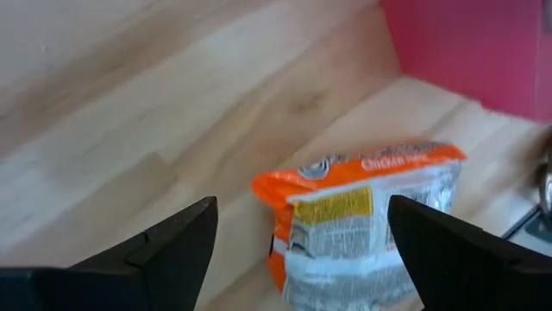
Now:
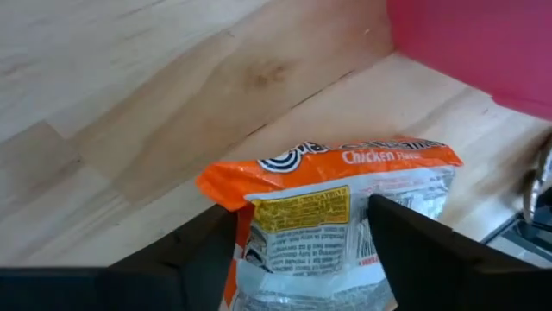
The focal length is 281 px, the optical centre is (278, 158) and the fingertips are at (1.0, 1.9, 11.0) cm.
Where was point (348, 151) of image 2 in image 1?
[365, 159]
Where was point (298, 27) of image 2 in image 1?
[328, 65]
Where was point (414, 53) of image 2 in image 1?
[418, 74]
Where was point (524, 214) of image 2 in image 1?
[542, 206]
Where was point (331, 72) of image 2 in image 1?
[355, 96]
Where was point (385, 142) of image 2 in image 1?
[397, 149]
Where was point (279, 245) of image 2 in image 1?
[318, 235]
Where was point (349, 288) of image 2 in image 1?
[379, 269]
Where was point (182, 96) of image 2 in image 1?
[245, 125]
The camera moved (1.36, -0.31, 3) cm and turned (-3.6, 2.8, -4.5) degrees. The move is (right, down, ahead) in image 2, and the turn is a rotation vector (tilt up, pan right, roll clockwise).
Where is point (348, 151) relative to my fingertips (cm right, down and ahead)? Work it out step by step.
Match in image 1: (365, 159)
Lens distortion: small
Corrected for the turn = (365, 159) rotated by (3.6, -2.8, 4.5) degrees = (351, 148)
Shift in x = 351 - 348 = 3 px, too small to triangulate
Depth ~ 10.0 cm
Right of the camera = (x - centre x) * depth / focal length = (348 - 278) * 10.0 / 281 = 2.5 cm
Down from the camera = (y - centre y) * depth / focal length = (151 - 158) * 10.0 / 281 = -0.2 cm
Offset = (right, down, depth) - fingertips = (2.5, -0.2, 10.0) - (1.0, 1.9, 11.0) = (1.5, -2.1, -1.0) cm
Between the fingers? no
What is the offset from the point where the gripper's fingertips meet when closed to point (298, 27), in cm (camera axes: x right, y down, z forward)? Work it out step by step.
Match in image 1: (328, 65)
Lens distortion: small
Corrected for the turn = (328, 65) rotated by (3.6, -2.8, 4.5) degrees = (323, 50)
Shift in x = 323 - 298 = 25 px
Pixels from centre = 323 - 278 = 45 px
Depth = (focal length * move right - pixels from centre * move ahead) / shift = (281 * 1.36 - 45 * 3) / 25 = (382.16 - 135) / 25 = 247.16 / 25 = 9.9 cm
Right of the camera = (x - centre x) * depth / focal length = (298 - 278) * 9.9 / 281 = 0.7 cm
Down from the camera = (y - centre y) * depth / focal length = (27 - 158) * 9.9 / 281 = -4.6 cm
Offset = (right, down, depth) - fingertips = (0.7, -4.6, 9.9) - (1.0, 1.9, 11.0) = (-0.3, -6.5, -1.1) cm
Between the fingers? no
